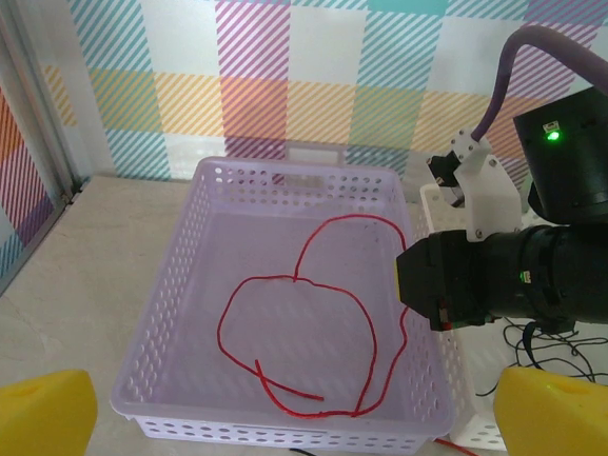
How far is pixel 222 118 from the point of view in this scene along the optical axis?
0.568m

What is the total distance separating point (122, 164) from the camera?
0.624 metres

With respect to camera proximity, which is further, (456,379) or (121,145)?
(121,145)

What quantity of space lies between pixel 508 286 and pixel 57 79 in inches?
23.01

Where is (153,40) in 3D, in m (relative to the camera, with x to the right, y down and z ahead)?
(-0.185, -0.230, 0.503)

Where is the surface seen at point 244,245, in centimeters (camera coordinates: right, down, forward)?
(-7.6, 2.3, 53.0)

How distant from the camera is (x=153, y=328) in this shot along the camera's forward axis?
0.365m

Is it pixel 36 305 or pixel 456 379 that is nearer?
pixel 456 379

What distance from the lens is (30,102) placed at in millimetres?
537

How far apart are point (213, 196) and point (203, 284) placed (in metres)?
0.134

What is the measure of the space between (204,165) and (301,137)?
14.5 centimetres

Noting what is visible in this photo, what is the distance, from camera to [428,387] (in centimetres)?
34.0

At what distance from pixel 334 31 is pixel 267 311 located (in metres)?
0.334

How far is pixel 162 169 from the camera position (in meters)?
0.627

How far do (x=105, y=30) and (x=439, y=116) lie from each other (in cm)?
43.5

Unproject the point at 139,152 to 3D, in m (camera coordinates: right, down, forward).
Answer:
(-0.245, -0.113, 0.608)

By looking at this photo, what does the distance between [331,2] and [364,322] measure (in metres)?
0.360

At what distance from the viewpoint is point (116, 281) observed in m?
0.477

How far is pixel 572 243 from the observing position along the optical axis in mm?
216

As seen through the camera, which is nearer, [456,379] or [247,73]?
[456,379]

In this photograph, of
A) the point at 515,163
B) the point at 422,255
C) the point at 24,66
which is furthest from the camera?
the point at 515,163

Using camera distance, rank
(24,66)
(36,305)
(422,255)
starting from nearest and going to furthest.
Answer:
(422,255)
(36,305)
(24,66)

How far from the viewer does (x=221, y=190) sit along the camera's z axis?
556mm
